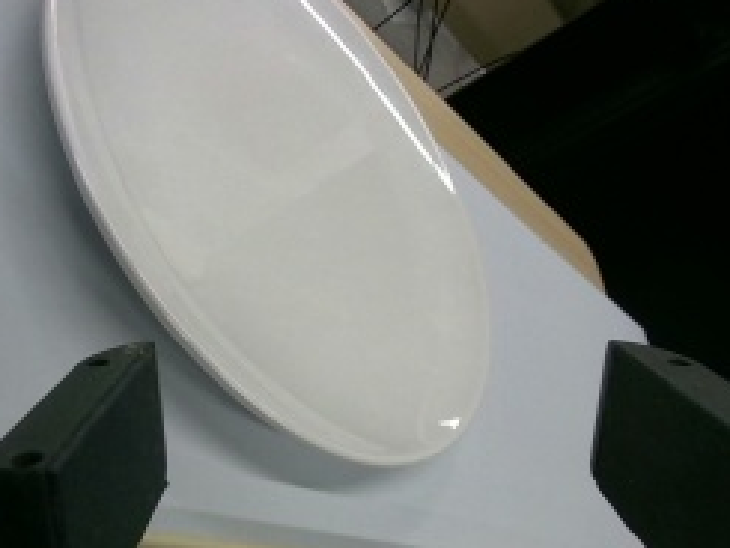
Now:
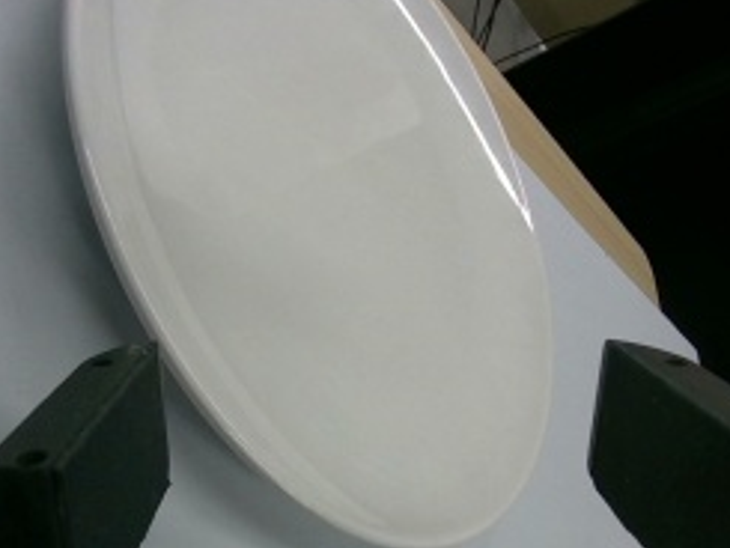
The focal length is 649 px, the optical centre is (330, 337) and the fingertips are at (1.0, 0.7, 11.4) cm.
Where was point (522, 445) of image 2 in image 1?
[467, 388]
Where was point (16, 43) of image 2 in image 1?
[3, 59]
